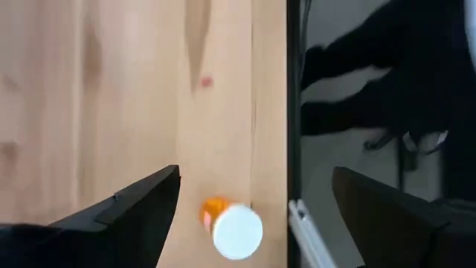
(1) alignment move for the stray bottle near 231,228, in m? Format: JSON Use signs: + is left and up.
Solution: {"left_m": 0.018, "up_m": -0.104}
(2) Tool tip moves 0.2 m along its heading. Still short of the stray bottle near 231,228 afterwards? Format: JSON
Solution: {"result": false}
